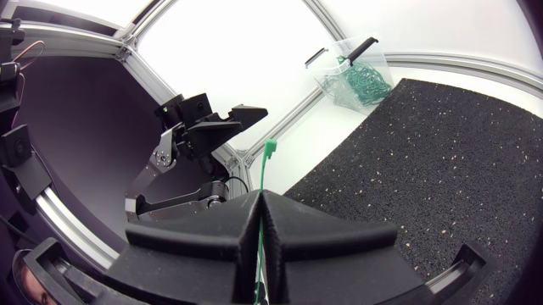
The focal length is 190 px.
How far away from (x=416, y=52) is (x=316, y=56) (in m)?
0.366

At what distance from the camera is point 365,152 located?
0.387 meters

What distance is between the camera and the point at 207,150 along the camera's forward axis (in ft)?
1.009

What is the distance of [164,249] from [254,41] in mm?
809

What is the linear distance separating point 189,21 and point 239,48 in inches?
9.90

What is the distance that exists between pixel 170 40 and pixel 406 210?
0.920 meters

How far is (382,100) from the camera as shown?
18.26 inches

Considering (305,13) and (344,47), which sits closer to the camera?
(344,47)

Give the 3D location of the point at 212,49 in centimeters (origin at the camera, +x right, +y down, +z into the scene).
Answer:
(-20.7, -38.0, 70.1)

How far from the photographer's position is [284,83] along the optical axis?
79.1cm

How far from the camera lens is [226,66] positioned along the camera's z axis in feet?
2.408

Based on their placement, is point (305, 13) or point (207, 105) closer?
point (207, 105)

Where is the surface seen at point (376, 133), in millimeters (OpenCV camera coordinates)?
(266, -22, 401)

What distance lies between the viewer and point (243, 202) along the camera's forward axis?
78 millimetres

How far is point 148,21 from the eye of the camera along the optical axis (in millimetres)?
579

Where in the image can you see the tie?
[271,146]

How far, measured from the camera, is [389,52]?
1.811 feet

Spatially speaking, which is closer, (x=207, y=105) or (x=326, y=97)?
(x=207, y=105)
